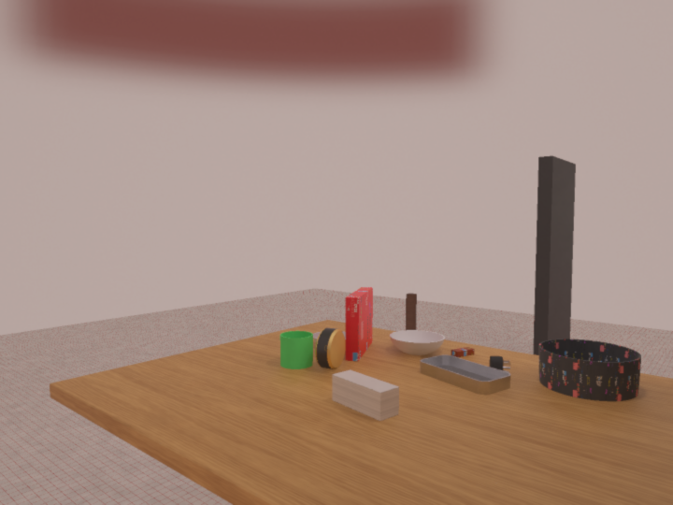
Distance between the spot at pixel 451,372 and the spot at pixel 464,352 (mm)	212
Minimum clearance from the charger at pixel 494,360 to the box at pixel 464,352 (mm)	110
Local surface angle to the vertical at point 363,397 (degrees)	0
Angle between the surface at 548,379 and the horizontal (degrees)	87
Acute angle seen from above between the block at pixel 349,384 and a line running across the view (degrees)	50
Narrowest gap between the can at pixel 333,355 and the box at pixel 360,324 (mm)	21
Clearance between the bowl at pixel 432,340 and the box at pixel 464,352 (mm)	24
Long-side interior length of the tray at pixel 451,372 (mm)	168
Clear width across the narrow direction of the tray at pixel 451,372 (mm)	82
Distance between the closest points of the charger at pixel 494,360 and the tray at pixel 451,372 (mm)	26
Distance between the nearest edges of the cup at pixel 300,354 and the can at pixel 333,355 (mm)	24
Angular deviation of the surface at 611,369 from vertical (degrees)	1
